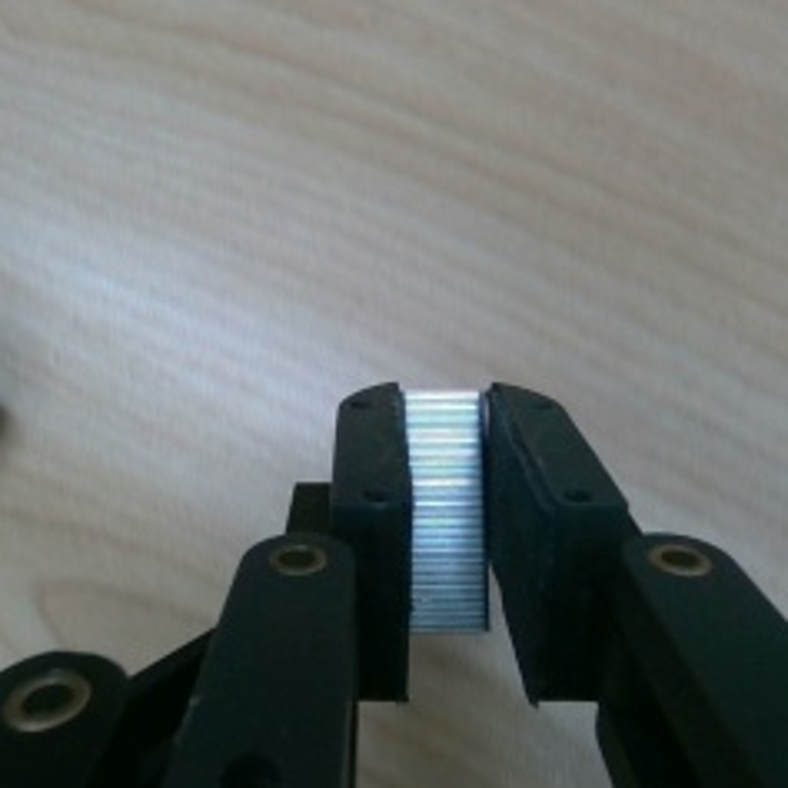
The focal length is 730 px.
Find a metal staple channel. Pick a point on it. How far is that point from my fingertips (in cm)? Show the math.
Where the fingertips would meet: at (438, 440), depth ≈ 11.2 cm
Metal staple channel: at (447, 583), depth ≈ 9.7 cm
Ahead = object depth − fingertip depth = 9.7 − 11.2 = -1.5 cm
Right of the fingertips ≈ 0.0 cm
Down from the fingertips ≈ 1.8 cm
Total distance = √(ahead² + right² + down²) = √((-1.5)² + 0.0² + 1.8²) = 2.3 cm
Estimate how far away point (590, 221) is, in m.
0.149
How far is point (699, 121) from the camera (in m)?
0.156
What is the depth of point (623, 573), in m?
0.070
